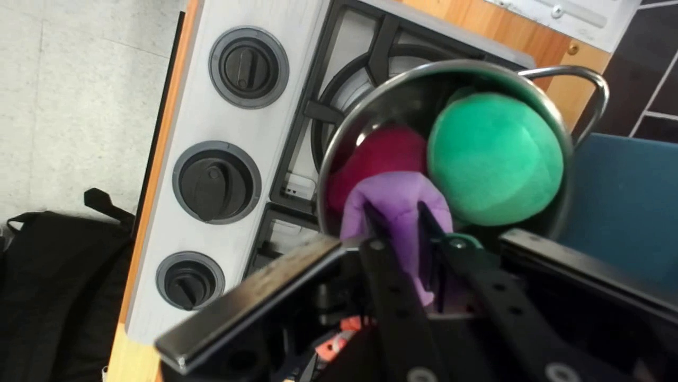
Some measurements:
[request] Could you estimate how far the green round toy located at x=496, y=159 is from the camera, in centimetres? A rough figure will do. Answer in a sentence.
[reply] The estimated depth of the green round toy located at x=496, y=159 from the camera is 16cm.
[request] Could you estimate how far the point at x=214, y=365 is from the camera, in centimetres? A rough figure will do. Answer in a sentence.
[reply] The estimated depth of the point at x=214, y=365 from the camera is 8cm.
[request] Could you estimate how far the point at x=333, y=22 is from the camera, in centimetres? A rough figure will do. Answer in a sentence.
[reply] The estimated depth of the point at x=333, y=22 from the camera is 22cm.
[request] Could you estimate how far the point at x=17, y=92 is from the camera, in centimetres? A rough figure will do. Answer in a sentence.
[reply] The estimated depth of the point at x=17, y=92 from the camera is 71cm.
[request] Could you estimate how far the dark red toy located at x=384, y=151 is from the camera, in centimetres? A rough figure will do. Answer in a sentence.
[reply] The estimated depth of the dark red toy located at x=384, y=151 from the camera is 19cm.
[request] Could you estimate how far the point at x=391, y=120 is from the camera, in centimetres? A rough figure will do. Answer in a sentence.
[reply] The estimated depth of the point at x=391, y=120 from the camera is 20cm.
